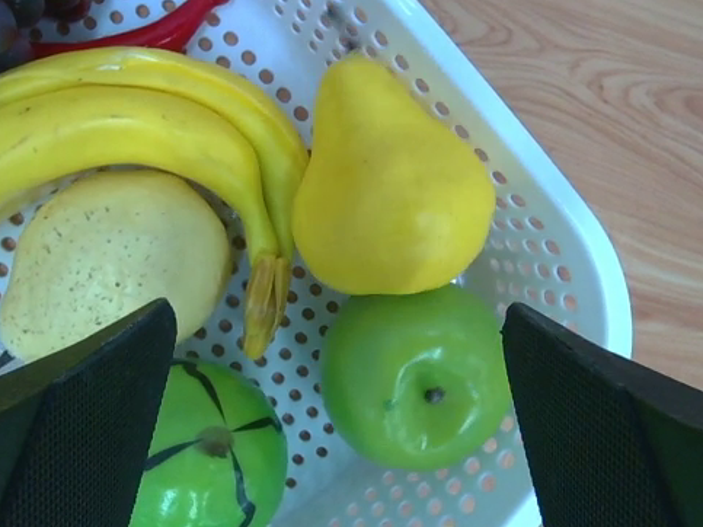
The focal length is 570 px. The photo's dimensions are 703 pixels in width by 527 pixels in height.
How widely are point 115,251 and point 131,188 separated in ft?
0.08

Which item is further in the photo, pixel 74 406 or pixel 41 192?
pixel 41 192

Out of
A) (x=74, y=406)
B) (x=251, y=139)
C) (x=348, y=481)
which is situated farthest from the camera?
(x=348, y=481)

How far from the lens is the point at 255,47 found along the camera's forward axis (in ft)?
0.86

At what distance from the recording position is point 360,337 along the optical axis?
0.699 ft

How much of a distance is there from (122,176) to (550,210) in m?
0.16

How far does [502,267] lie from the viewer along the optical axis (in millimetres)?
253

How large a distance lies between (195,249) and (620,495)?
16.1cm

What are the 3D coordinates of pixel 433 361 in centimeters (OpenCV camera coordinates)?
(3.0, 3.6, 21.3)

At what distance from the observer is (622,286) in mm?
209

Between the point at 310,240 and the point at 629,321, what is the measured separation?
0.398 ft

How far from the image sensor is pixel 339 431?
22.6 cm

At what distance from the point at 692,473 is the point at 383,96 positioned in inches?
6.60

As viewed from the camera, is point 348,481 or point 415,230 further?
point 348,481

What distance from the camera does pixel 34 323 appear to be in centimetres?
19.5

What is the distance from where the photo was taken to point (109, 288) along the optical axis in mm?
192

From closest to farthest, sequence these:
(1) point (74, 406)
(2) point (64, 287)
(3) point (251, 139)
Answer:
1. (1) point (74, 406)
2. (2) point (64, 287)
3. (3) point (251, 139)

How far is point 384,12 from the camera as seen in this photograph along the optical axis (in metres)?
0.20

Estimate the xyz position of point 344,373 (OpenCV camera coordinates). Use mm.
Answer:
(-3, 41, 216)

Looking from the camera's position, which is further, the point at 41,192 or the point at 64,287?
the point at 41,192

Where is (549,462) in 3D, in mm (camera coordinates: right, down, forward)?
(41, 41, 119)

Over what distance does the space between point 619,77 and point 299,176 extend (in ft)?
0.61

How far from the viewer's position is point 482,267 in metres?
0.27
